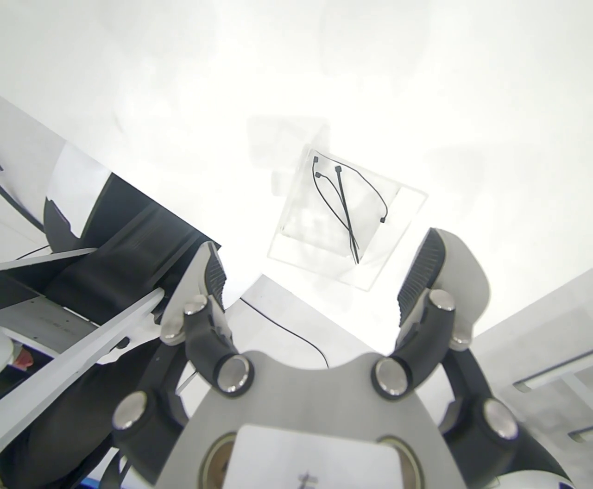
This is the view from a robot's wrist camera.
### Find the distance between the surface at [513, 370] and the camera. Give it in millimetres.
About 1179 mm

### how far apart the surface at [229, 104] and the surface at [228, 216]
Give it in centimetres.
About 9.5 cm

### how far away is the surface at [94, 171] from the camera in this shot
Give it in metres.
About 0.501 m

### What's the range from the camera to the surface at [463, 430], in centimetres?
About 5.8 cm

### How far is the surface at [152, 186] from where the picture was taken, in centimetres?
About 19.2 cm

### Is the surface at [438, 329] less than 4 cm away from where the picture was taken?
No

